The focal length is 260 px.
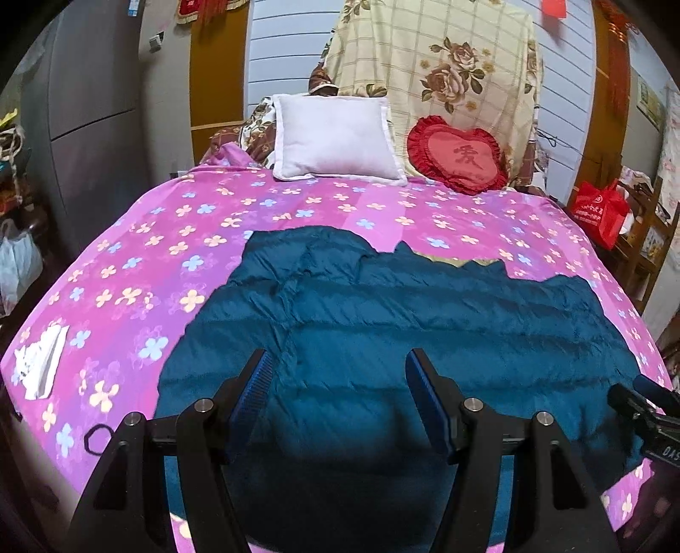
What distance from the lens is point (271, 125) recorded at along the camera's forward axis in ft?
2.676

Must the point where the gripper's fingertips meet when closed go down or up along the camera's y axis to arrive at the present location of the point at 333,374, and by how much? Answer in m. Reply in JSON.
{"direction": "down", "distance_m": 0.029}

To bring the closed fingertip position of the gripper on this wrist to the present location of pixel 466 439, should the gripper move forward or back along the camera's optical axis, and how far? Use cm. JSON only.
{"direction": "back", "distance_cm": 6.9}

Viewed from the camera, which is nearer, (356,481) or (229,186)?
(356,481)

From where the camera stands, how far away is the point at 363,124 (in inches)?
29.57

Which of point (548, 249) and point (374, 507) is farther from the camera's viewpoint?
point (548, 249)

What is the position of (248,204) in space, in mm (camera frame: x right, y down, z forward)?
(-211, -186, 561)

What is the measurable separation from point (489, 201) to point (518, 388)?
0.856 meters

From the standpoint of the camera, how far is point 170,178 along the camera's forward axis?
1296mm

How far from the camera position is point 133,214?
19.43 inches

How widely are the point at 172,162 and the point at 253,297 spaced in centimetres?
156.4

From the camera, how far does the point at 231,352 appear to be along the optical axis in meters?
0.177

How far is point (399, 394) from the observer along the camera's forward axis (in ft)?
0.524

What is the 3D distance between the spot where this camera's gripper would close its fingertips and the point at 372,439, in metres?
0.064

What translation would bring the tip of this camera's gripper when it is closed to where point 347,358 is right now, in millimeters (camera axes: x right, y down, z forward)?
(6, 18, 52)

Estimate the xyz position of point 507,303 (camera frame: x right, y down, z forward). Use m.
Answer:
(0.159, 0.017, 0.212)

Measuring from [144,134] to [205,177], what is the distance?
3.673 ft

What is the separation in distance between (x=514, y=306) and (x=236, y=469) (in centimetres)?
26.5

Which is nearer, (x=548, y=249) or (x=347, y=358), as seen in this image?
(x=347, y=358)

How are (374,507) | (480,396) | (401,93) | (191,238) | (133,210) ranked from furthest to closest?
(401,93) > (133,210) > (191,238) > (480,396) > (374,507)

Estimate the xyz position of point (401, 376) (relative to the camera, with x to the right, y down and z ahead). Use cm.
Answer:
(4.2, 6.2, 16.9)

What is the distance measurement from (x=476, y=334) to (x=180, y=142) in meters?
1.636

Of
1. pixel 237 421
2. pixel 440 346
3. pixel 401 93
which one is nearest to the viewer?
pixel 237 421

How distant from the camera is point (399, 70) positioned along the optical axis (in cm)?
74.6

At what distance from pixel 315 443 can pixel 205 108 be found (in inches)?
58.41

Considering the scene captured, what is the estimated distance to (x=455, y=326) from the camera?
19.4cm

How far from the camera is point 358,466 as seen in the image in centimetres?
12.9
